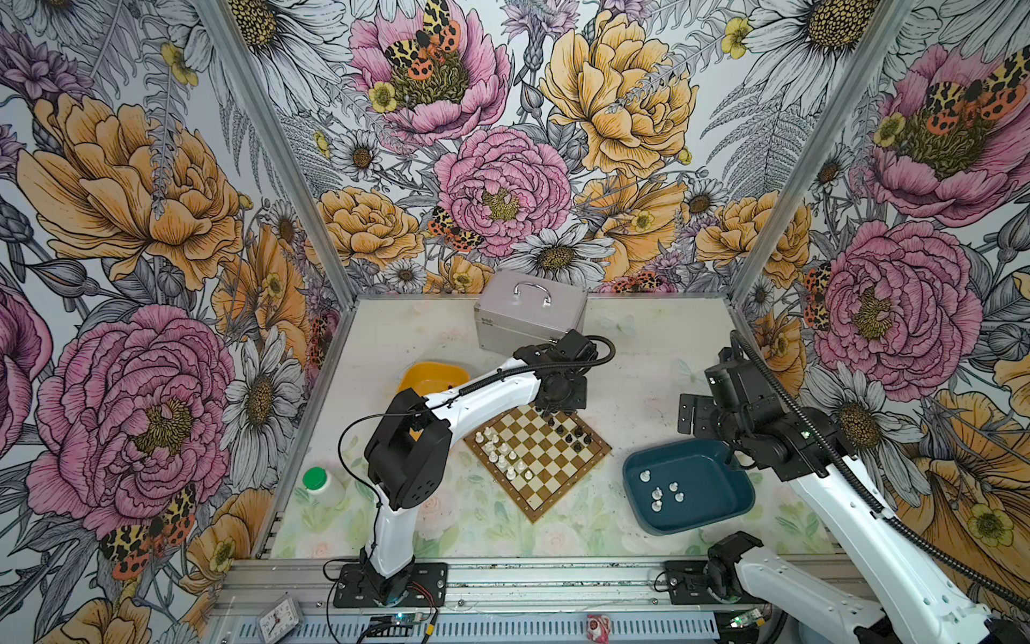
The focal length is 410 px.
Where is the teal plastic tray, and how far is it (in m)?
(670, 490), 0.864 m
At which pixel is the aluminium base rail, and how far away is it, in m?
(616, 583), 0.768 m
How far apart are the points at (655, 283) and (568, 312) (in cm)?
42.6
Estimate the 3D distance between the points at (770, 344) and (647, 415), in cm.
44.4
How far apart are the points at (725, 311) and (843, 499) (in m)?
0.883
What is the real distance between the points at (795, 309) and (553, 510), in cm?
77.4
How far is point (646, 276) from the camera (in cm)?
124.8
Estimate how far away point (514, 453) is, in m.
0.893
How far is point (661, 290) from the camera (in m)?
1.295
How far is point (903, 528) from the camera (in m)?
0.407
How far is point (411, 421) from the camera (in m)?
0.552
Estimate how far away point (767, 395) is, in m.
0.526
